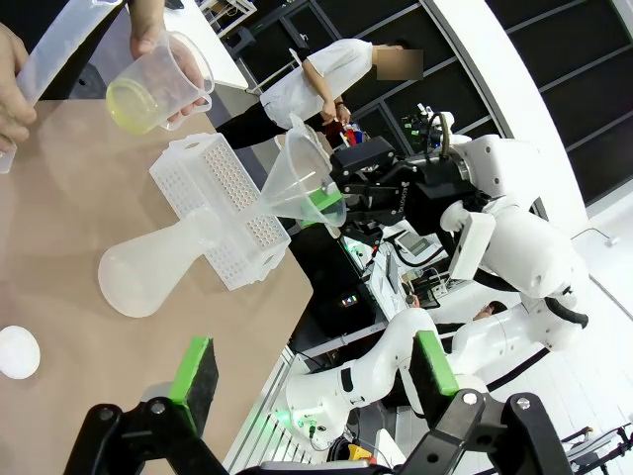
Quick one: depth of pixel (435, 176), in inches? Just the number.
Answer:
13.7
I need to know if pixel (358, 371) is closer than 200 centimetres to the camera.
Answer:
yes
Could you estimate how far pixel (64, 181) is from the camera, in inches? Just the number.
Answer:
15.8
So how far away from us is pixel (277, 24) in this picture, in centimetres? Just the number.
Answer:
407.5
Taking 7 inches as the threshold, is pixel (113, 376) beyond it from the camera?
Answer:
yes
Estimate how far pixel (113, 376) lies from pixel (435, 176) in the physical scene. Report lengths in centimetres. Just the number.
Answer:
42.1
